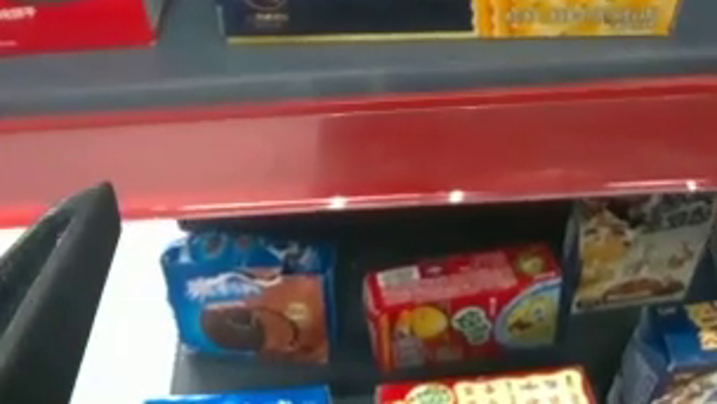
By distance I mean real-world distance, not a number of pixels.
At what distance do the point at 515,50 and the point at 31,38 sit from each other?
173mm

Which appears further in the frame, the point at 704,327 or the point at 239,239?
the point at 239,239

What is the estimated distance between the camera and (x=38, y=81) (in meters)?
0.280

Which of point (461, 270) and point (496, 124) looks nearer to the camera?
point (496, 124)

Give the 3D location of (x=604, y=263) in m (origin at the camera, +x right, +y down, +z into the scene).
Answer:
(0.197, 0.049, 0.617)

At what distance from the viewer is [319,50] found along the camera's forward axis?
27.9 cm

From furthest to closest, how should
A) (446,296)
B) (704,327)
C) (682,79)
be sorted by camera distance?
(446,296) → (704,327) → (682,79)

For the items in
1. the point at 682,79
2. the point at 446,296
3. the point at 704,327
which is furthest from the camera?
the point at 446,296

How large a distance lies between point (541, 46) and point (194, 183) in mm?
131

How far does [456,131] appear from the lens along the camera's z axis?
26.8 cm

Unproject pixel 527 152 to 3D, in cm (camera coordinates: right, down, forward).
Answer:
(5.9, -1.7, 27.1)

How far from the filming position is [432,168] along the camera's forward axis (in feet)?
0.896

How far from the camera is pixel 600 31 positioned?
275mm

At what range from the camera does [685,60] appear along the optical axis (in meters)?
0.269

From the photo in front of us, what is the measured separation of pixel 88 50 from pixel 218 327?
0.392 metres

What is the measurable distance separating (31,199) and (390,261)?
400 millimetres

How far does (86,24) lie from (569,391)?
0.419 m

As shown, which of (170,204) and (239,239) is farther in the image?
(239,239)

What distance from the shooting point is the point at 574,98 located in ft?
0.867

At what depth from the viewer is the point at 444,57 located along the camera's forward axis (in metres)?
0.272

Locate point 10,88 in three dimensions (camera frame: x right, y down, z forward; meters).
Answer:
(-0.124, -0.040, 0.278)

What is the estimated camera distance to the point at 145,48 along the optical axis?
0.944ft

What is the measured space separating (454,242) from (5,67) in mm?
433
